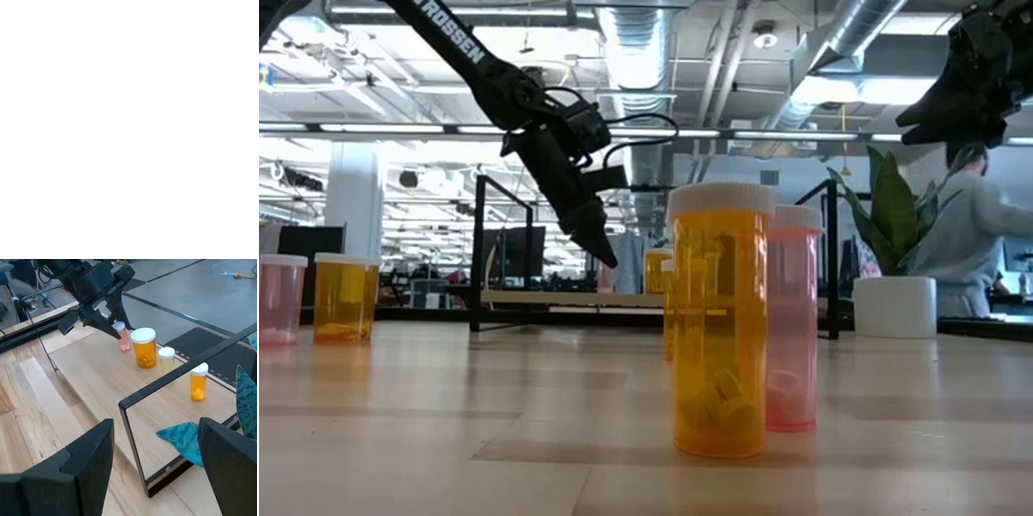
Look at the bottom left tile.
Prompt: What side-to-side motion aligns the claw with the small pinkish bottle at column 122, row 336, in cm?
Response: left 4.0

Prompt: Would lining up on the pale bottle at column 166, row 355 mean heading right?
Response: yes

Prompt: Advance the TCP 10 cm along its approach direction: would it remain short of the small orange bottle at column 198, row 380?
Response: yes

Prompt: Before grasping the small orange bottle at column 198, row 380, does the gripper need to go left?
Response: no

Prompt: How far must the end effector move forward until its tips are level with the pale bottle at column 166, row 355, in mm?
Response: 279

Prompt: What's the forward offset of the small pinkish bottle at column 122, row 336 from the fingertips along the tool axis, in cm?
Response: 40.3

